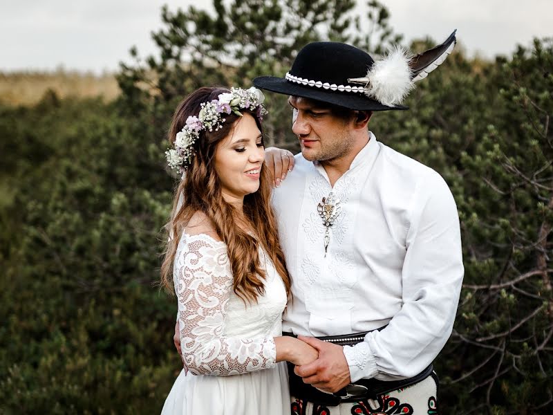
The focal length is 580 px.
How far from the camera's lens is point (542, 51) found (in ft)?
13.8

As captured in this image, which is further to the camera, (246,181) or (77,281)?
(77,281)

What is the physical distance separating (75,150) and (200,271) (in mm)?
10171

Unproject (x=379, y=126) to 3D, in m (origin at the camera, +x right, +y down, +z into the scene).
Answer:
(1.05, -0.82, 5.90)

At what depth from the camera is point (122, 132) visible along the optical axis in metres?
7.85

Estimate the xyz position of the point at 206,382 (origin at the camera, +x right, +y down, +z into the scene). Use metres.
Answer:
(-0.33, 0.83, 2.78)

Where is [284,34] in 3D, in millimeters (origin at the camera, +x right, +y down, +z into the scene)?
(87, -1886, 6382)

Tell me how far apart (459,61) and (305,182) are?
6522 millimetres

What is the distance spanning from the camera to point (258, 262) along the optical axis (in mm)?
2711

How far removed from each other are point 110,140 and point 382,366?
20.5 ft

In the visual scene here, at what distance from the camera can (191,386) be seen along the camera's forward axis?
2.84 m

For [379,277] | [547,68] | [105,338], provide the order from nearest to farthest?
1. [379,277]
2. [547,68]
3. [105,338]

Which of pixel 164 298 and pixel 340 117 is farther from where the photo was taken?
pixel 164 298

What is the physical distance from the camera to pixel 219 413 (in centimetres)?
275

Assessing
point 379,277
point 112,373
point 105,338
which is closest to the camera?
point 379,277

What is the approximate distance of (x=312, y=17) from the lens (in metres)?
6.39

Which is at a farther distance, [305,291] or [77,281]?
[77,281]

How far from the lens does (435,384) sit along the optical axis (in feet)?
9.53

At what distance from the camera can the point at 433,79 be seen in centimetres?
739

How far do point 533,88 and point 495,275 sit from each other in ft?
7.69

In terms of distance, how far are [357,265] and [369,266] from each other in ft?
0.21

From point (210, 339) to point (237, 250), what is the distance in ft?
1.34

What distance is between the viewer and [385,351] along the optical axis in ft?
8.52
